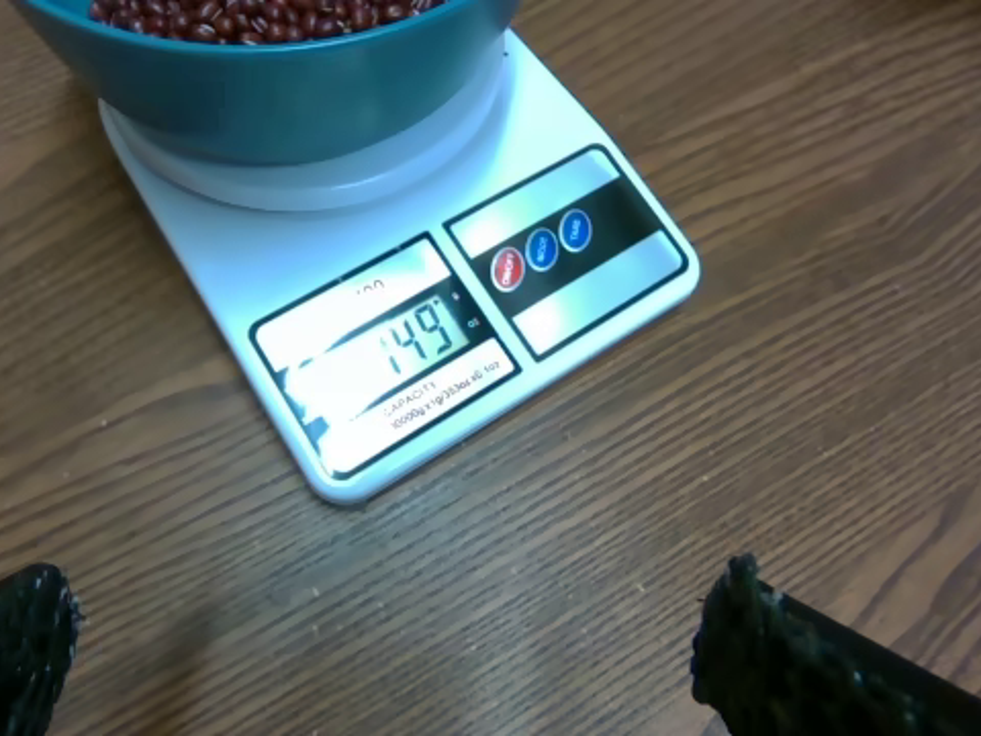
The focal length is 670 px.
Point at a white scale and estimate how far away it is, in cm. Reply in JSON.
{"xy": [426, 268], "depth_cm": 21.5}
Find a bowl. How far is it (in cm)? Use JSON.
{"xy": [281, 103], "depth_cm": 15.9}
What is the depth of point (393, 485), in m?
0.21
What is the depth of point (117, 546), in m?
0.20
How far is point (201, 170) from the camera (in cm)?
20.7
